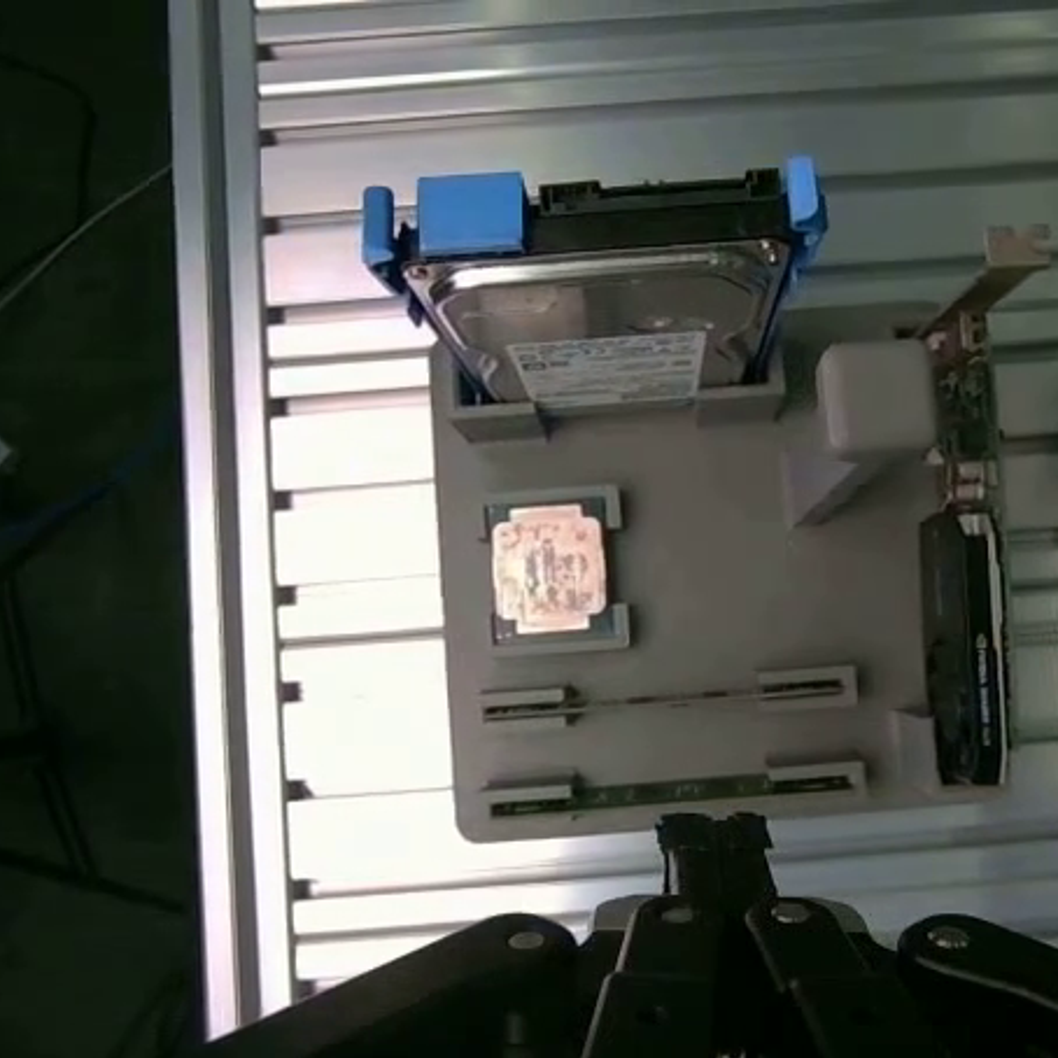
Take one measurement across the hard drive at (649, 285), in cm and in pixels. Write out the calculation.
Actual size: about 10.6 cm
Edges: (406, 297), (792, 279)
Size in pixels = sqrt((792 - 406)^2 + (297 - 279)^2) = 386 px
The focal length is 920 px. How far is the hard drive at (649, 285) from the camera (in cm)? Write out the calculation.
Distance = focal length * actual size / size in pixels = 920 * 10.6 / 386 = 25.3 cm
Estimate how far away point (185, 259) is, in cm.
38.7
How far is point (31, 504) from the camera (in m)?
1.202
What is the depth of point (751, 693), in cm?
35.4
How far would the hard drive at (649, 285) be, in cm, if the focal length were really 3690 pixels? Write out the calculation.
Distance = focal length * actual size / size in pixels = 3690 * 10.6 / 386 = 101.3 cm
